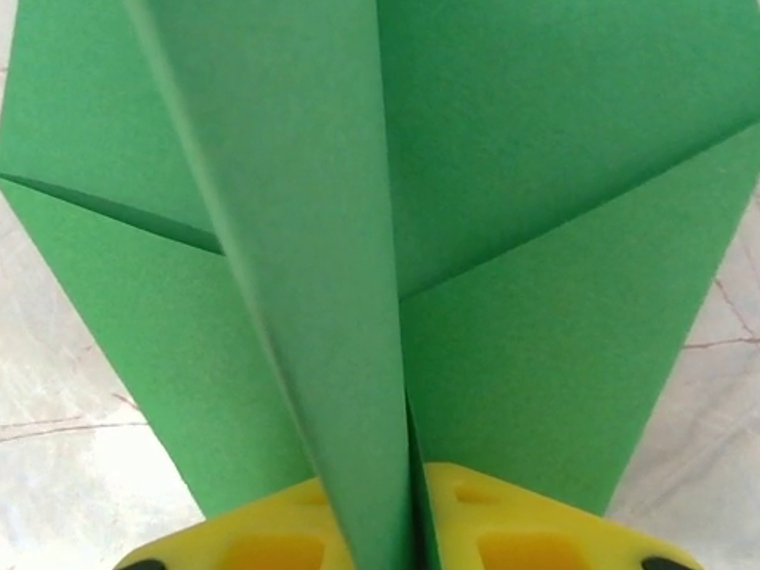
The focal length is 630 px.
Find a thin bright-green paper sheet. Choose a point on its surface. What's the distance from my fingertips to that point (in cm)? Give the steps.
Where the fingertips would meet: pixel (401, 492), depth ≈ 9.3 cm
Thin bright-green paper sheet: pixel (387, 226), depth ≈ 7.8 cm
Ahead = object depth − fingertip depth = 7.8 − 9.3 = -1.5 cm
Right of the fingertips ≈ -0.2 cm
Down from the fingertips ≈ -3.9 cm
Distance = √(ahead² + right² + down²) = √((-1.5)² + (-0.2)² + (-3.9)²) = 4.2 cm
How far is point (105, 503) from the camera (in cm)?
9.7
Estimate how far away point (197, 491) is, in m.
0.095
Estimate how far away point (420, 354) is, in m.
0.084
